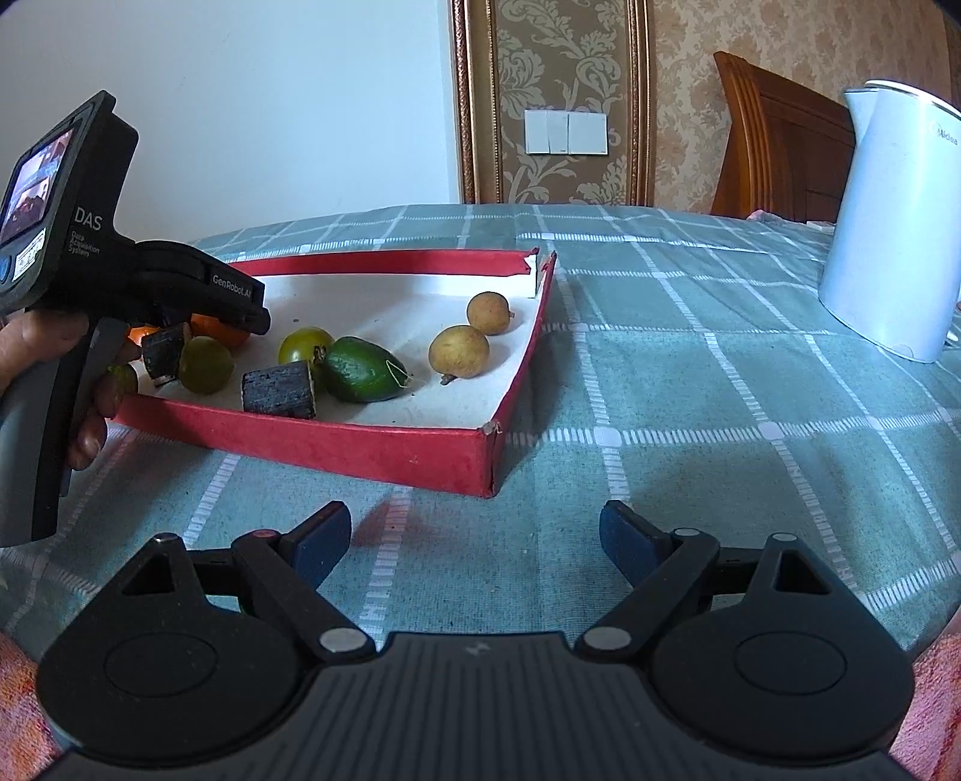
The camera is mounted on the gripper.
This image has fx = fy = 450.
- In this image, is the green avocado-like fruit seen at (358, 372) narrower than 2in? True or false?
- true
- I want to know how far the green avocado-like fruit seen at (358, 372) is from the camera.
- roughly 20.8cm
